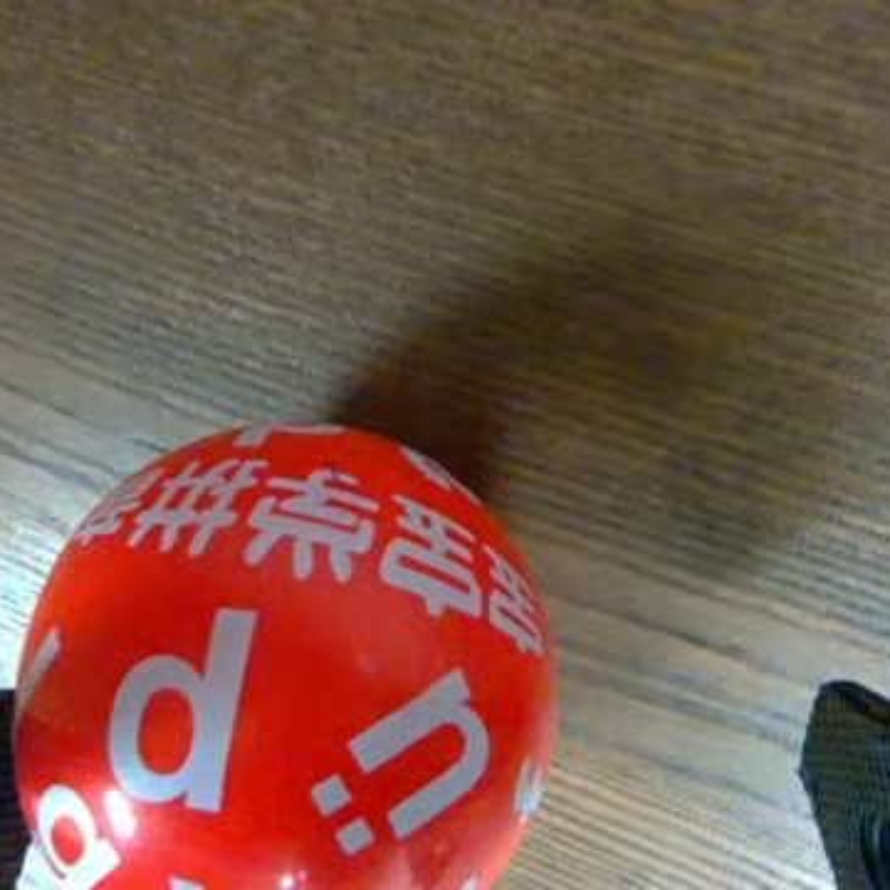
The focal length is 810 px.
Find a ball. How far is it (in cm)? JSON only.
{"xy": [285, 725], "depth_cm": 7.2}
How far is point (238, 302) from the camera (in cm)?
13.2
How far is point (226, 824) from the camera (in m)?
0.070
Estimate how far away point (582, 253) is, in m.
0.116
